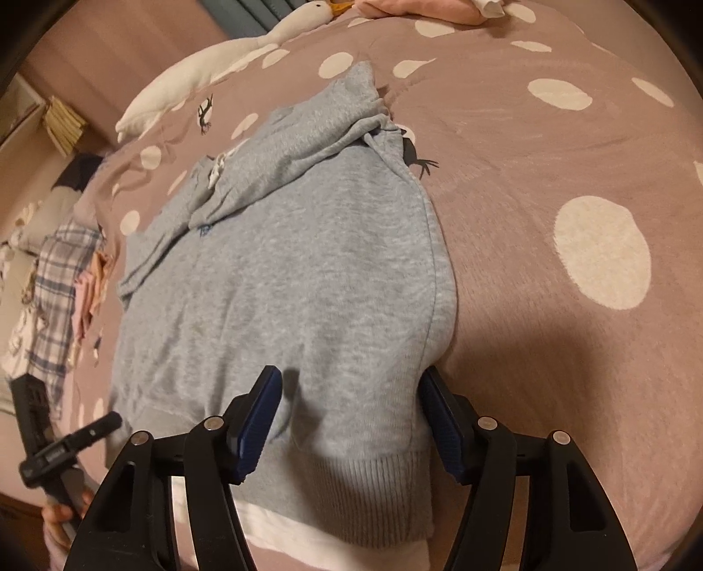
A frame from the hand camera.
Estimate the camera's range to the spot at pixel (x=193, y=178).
14.8 inches

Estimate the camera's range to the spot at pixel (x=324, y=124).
7.8 inches

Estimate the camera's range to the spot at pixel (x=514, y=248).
4.4 inches

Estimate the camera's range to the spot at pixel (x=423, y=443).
3.5 inches

